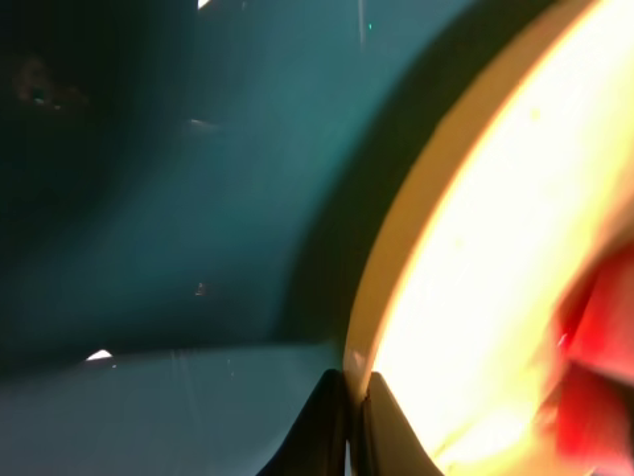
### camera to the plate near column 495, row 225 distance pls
Depth: 0.114 m.

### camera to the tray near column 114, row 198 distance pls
Depth: 0.077 m.

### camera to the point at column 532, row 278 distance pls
Depth: 0.131 m.

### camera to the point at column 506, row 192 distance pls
Depth: 0.111 m.

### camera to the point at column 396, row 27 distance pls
Depth: 0.085 m.

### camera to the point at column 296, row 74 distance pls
Depth: 0.081 m.

